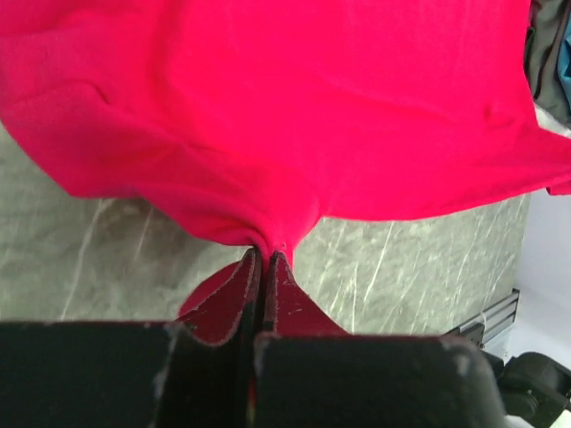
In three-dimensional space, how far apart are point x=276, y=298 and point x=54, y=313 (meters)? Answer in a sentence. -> distance from point x=276, y=298 to point x=54, y=313 is roughly 0.164 m
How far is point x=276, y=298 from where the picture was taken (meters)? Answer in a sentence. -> In this image, the depth of point x=276, y=298 is roughly 0.095 m.
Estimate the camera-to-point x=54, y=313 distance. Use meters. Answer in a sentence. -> The z-distance from the camera to point x=54, y=313 is 0.199 m.
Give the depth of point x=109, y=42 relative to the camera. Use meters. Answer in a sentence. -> Point x=109, y=42 lies at roughly 0.188 m from the camera.
